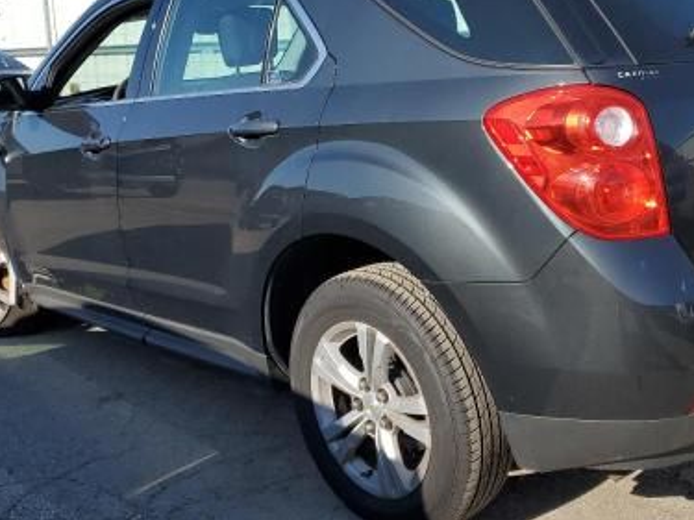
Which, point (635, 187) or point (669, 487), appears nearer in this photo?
point (635, 187)

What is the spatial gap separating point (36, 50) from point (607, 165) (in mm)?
13604

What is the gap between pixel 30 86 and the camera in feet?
14.7

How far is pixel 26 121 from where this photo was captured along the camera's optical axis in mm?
4456

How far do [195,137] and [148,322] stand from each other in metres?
0.87

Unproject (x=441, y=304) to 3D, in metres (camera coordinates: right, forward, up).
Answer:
(0.25, 2.62, -0.12)

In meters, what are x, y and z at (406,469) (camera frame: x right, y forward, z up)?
(0.18, 2.93, -0.61)

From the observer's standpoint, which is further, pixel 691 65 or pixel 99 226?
pixel 99 226

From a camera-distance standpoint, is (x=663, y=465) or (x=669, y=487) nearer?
(x=663, y=465)

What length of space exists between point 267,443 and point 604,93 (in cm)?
197

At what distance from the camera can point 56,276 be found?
446 cm

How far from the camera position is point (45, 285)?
15.0 feet

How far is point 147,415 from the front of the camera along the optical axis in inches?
161

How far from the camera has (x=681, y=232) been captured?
2.37 metres

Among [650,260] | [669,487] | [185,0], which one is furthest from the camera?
[185,0]

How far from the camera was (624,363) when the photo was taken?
234 cm

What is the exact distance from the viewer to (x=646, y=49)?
96.8 inches

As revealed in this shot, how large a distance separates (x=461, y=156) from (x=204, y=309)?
139cm

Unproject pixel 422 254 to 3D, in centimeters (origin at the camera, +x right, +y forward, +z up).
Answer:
(20, 260, 2)

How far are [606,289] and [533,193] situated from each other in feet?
0.96

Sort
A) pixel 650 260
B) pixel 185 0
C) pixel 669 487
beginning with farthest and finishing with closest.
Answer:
pixel 185 0
pixel 669 487
pixel 650 260

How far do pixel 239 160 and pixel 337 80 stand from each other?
1.59 feet

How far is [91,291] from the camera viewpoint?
166 inches
